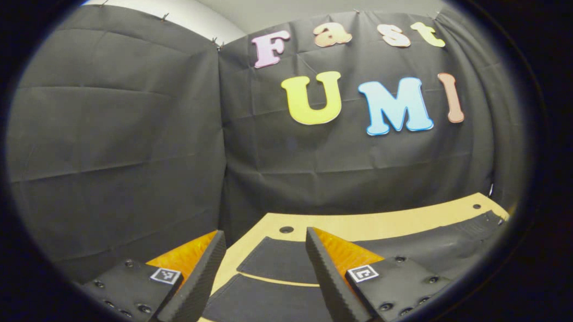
The tan wooden table at (x=352, y=226) has a depth from the camera of 63.2 centimeters.
The surface at (x=203, y=201) has a depth from the camera of 108.9 centimeters.
The surface at (x=131, y=111) has a depth from the camera of 57.3 centimeters.
The surface at (x=208, y=215) has a depth from the camera of 112.3 centimeters.
The surface at (x=387, y=108) has a depth from the camera of 71.5 centimeters.
The surface at (x=275, y=281) has a depth from the camera of 34.7 centimeters.
From the viewpoint of this photo, the surface at (x=181, y=256) is 8.3 centimeters away.
Relative to the camera, the surface at (x=318, y=213) sits at a depth of 90.2 centimeters.
